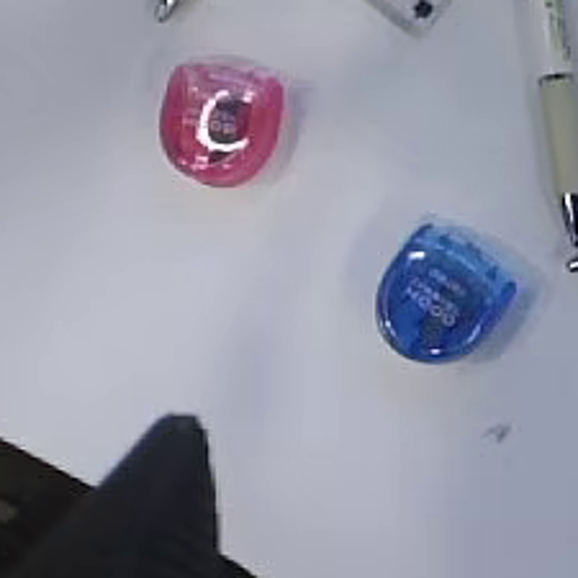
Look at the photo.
> In Hebrew reading order, which of the blue pencil sharpener near [445, 289] or the pink sharpener near [222, 104] would be read first?
the blue pencil sharpener
> Between the claim that the pink sharpener near [222, 104] is further left than the blue pencil sharpener near [445, 289] and the claim that the blue pencil sharpener near [445, 289] is further left than the pink sharpener near [222, 104], which is correct, the first claim or the second claim?
the first claim
